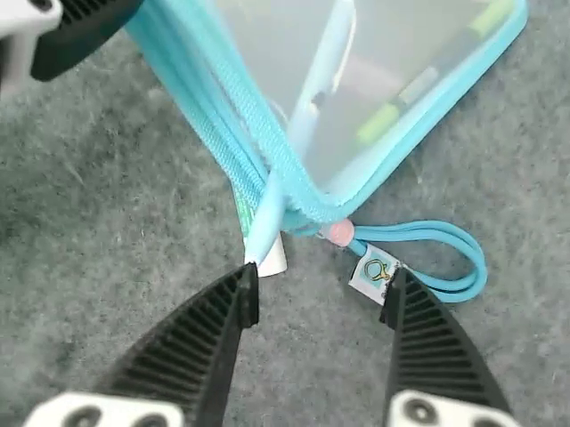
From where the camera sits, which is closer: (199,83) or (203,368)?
(203,368)

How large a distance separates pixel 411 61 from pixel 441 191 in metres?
0.079

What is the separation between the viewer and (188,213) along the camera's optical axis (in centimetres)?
21.7

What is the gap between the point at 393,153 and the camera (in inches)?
8.08

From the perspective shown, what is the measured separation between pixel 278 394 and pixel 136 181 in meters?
0.139

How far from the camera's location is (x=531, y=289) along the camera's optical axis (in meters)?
0.246

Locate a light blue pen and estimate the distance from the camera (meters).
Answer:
(272,212), 0.158 meters

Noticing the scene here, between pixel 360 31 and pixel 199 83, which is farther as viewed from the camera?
pixel 360 31

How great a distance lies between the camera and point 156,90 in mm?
215

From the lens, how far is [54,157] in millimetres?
208

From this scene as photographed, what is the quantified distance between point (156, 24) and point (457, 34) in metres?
0.182

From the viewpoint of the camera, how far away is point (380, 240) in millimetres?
229

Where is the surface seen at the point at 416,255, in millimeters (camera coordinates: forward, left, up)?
(236, -72, -25)

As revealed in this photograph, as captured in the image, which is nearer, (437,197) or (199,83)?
(199,83)

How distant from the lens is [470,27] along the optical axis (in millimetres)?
243

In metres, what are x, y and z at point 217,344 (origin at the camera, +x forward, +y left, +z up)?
(0.096, 0.018, -0.031)

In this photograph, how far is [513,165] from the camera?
9.69 inches

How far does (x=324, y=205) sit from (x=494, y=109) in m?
0.151
